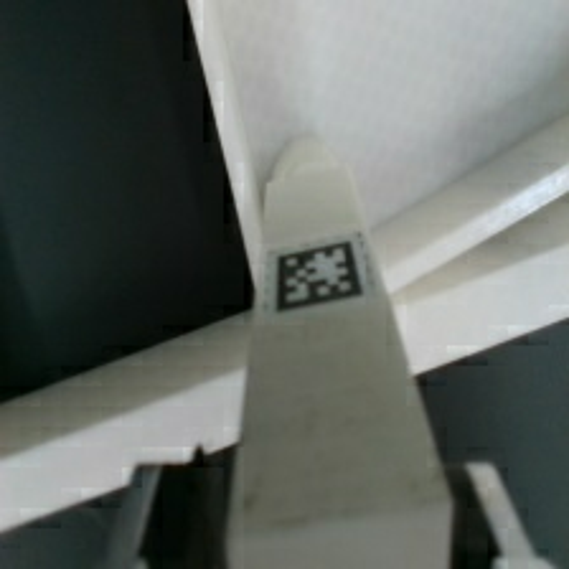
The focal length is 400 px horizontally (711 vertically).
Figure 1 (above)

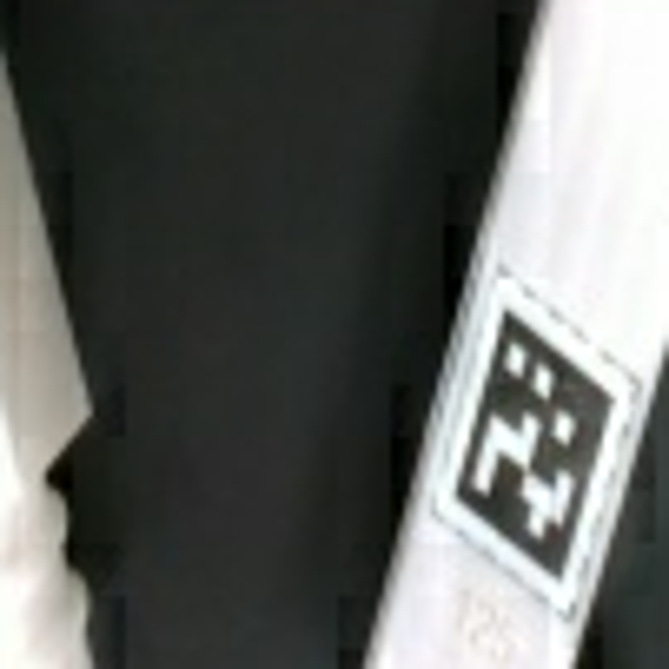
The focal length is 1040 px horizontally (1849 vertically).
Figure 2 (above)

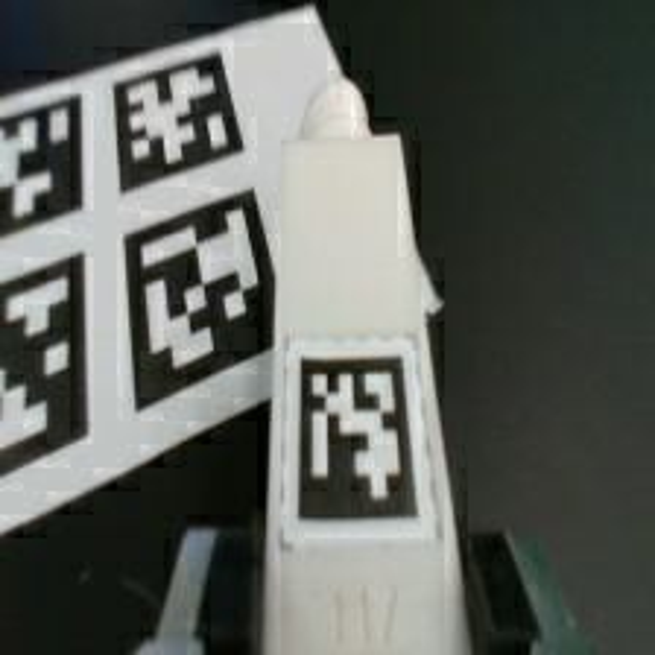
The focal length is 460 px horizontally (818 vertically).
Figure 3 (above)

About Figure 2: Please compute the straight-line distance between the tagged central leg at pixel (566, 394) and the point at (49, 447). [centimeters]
9.0 cm
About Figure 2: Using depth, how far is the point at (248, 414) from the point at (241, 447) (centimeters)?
0.4 cm
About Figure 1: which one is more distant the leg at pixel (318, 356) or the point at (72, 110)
The point at (72, 110)
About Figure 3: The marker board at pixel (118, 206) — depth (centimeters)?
17.5 cm
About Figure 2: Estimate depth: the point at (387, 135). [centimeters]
19.5 cm
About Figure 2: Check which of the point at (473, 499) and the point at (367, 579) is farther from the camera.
The point at (367, 579)
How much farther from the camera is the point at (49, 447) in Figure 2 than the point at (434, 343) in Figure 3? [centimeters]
4.2 cm
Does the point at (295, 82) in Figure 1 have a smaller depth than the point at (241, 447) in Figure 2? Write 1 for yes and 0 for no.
1
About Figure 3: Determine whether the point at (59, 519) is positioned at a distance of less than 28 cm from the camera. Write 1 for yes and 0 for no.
1
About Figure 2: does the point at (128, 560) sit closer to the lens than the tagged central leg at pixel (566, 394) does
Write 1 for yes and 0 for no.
0
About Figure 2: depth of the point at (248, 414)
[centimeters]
20.6 cm
